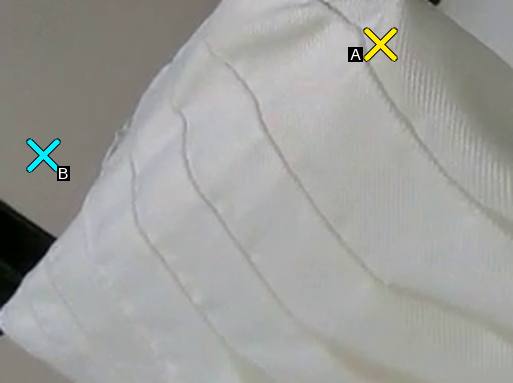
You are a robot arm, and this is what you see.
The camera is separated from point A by 12.9 cm.
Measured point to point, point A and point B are 74.8 cm apart.
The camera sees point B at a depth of 83.9 cm.
